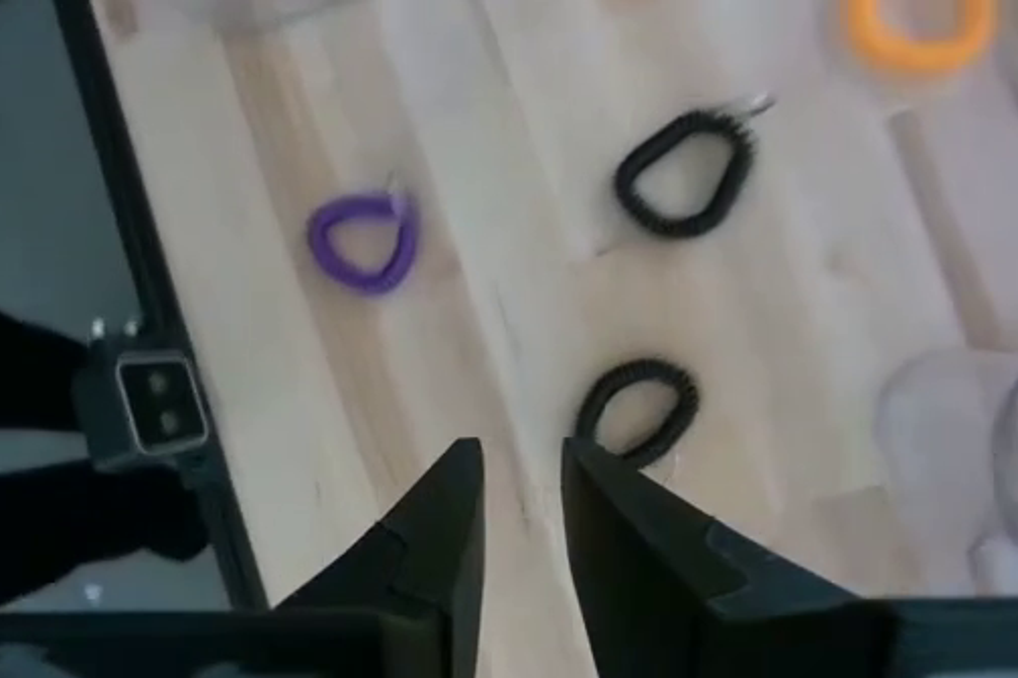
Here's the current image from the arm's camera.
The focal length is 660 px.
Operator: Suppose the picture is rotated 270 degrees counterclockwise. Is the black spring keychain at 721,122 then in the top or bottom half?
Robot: bottom
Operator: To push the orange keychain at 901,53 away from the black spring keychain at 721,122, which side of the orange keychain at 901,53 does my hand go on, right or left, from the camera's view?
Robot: left
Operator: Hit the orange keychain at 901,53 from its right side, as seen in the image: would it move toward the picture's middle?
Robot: yes
